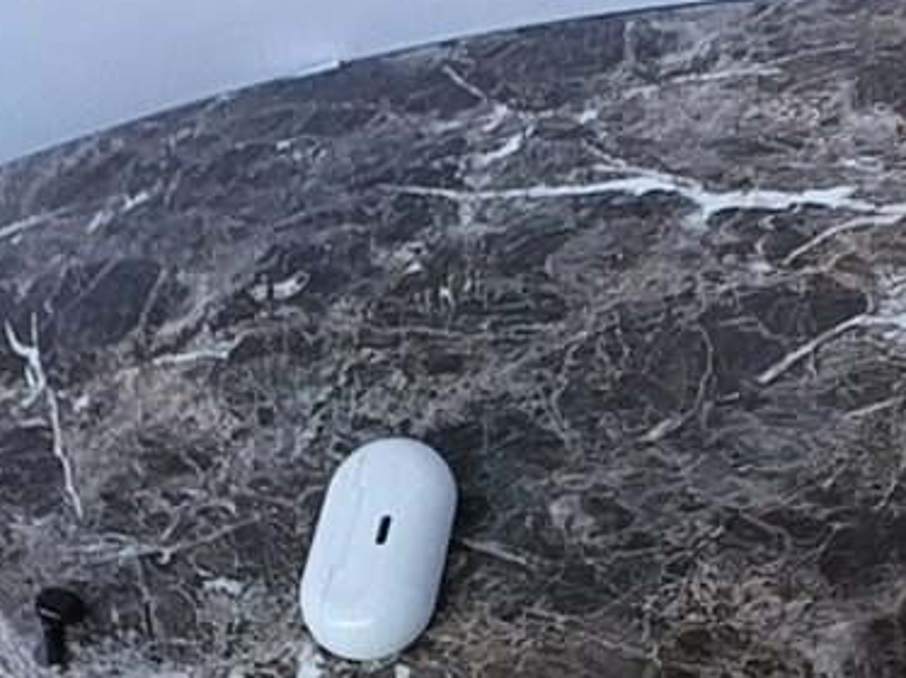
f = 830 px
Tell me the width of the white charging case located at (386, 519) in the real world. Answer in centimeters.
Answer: 3.8 cm
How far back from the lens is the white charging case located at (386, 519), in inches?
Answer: That's 8.9 in.
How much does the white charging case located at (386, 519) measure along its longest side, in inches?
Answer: About 2.6 in.
